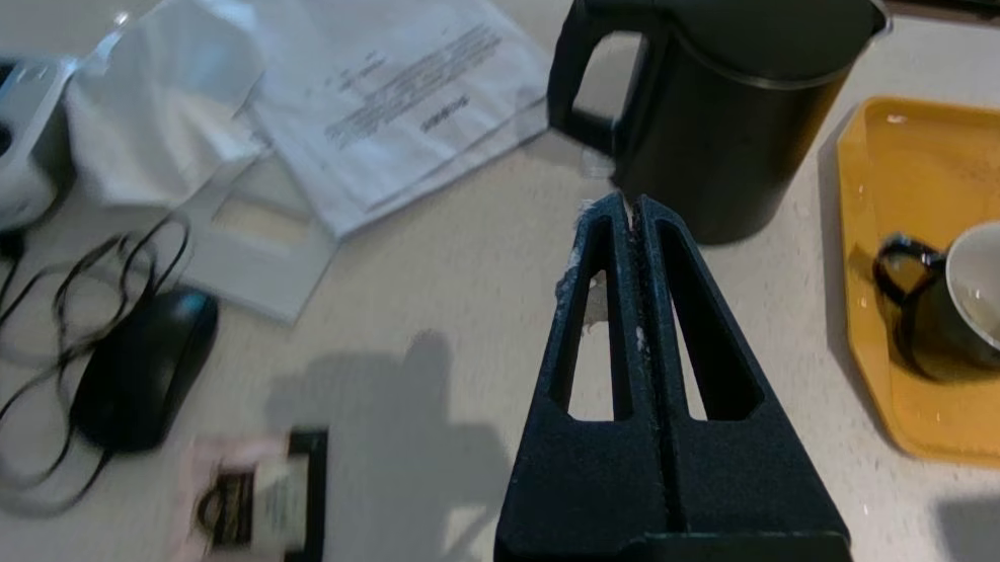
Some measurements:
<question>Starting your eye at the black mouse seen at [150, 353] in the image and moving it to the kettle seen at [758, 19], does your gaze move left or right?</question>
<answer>right</answer>
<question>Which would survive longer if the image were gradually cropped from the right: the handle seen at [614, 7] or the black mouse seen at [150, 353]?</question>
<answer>the black mouse</answer>
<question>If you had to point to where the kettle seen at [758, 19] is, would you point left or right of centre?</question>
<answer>right</answer>
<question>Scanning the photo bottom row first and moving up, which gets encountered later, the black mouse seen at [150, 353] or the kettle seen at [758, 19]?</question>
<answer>the kettle</answer>
